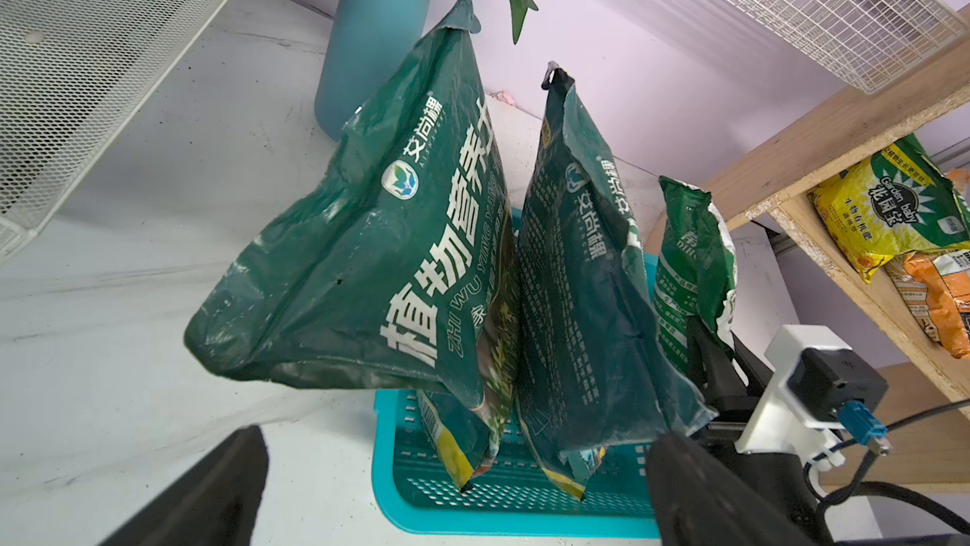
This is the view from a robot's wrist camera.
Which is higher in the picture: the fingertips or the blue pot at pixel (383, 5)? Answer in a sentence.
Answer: The blue pot at pixel (383, 5) is higher in the picture.
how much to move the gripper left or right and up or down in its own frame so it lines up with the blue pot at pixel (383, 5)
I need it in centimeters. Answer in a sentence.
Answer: In the end effector's frame, pointing the fingers straight at the blue pot at pixel (383, 5) calls for a shift of 7.3 cm left and 9.2 cm up.
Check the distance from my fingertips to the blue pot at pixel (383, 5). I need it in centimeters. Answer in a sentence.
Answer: The blue pot lies roughly 35.2 cm from the fingertips.
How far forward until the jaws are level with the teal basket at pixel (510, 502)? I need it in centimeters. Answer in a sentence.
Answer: To be level with the teal basket, the gripper must still advance 11.7 cm.
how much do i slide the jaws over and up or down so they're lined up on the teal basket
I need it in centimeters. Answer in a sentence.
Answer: Depth aside, aligning with the teal basket needs a move of 3.2 cm right and 21.9 cm down.
